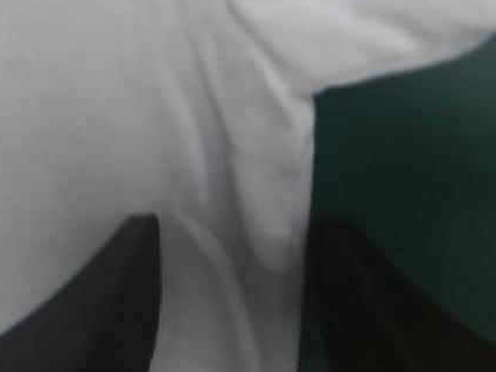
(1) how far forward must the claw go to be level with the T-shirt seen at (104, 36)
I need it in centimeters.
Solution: The T-shirt seen at (104, 36) is 1.3 cm ahead.
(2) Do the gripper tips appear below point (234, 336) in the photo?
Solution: No.
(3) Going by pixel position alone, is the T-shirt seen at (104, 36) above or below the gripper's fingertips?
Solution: In the picture, the T-shirt seen at (104, 36) is above the gripper's fingertips.
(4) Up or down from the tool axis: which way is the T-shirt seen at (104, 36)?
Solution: The gripper should go up.
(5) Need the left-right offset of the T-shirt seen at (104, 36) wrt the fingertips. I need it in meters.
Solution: From here, 0.028 m left.
